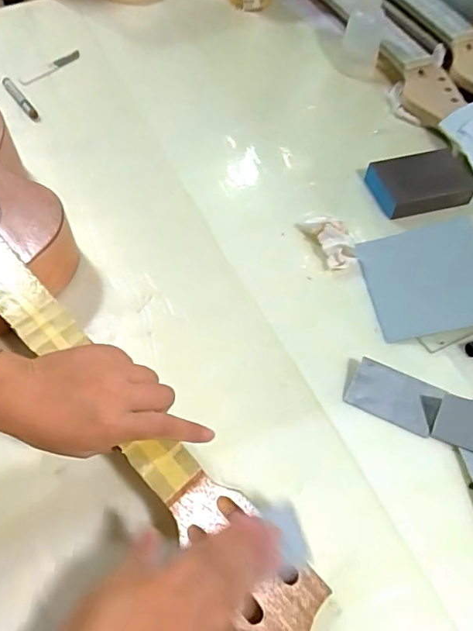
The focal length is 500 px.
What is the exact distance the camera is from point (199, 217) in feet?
1.821

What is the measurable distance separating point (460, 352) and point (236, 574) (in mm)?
287

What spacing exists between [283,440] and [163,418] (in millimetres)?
117

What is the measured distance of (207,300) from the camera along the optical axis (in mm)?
500

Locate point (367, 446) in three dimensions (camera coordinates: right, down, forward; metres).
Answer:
(0.110, 0.111, 0.420)

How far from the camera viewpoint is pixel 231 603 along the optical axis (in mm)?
312

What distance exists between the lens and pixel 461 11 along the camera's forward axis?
26.94 inches

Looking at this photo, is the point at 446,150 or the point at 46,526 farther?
the point at 446,150

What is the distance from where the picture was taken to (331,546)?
375 millimetres

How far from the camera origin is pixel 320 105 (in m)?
0.694

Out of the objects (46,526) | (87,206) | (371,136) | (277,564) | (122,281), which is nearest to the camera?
(277,564)

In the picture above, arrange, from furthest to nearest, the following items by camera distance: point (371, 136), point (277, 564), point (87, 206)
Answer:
point (371, 136)
point (87, 206)
point (277, 564)

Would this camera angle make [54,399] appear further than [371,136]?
No

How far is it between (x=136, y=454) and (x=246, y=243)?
0.270 metres

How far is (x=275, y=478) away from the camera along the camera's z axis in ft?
1.306

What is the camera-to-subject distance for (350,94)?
696mm

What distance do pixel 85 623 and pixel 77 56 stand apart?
0.733 m

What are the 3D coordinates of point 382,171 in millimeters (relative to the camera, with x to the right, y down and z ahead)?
(164, -161, 569)

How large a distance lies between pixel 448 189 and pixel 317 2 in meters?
0.451

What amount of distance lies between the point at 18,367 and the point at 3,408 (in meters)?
0.029

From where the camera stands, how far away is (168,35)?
0.771 metres

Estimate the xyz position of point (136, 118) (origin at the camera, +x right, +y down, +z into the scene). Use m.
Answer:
(-0.132, -0.260, 0.657)

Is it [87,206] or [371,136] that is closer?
[87,206]
